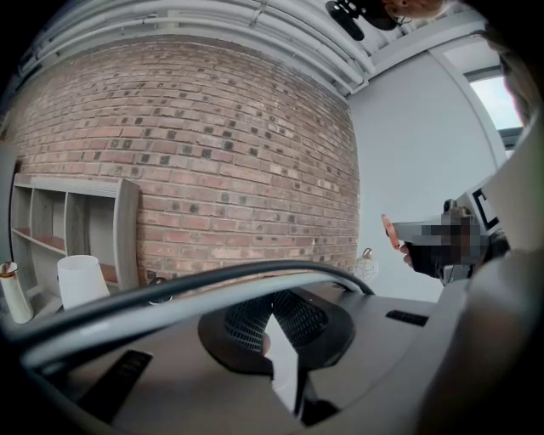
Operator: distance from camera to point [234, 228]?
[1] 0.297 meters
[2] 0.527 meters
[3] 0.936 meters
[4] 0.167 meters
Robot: 2
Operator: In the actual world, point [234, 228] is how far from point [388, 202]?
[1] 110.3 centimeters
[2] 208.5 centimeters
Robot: 1
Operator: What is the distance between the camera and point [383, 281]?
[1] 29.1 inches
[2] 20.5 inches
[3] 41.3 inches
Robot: 1
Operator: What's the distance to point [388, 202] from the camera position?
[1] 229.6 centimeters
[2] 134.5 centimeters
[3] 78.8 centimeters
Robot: 3
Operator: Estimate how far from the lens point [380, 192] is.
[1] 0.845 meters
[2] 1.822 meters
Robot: 1
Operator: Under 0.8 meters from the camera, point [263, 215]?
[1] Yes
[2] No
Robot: 1
